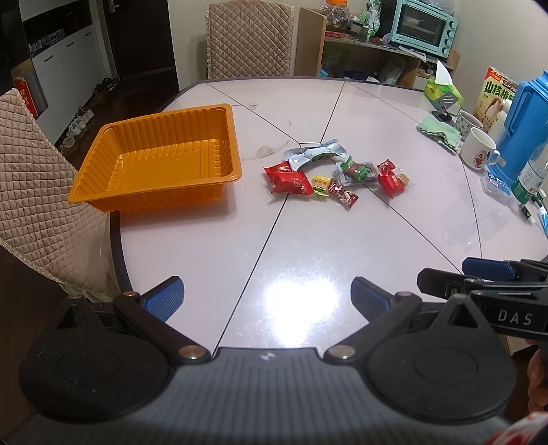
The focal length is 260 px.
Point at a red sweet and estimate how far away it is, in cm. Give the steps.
Location: (294, 182)
Opposite edges: (272, 181), (310, 183)
Size in pixels = √((310 − 272)² + (183 − 181)²) = 38 px
Actual size ≈ 6.0 cm
Depth = focal length × actual size / size in pixels = 260 × 6.0 / 38 = 41.1 cm
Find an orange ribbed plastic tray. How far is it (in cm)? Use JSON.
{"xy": [172, 158], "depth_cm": 45.4}
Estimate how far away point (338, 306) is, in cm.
30.1
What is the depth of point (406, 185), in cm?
43.3
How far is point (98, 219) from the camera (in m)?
0.76
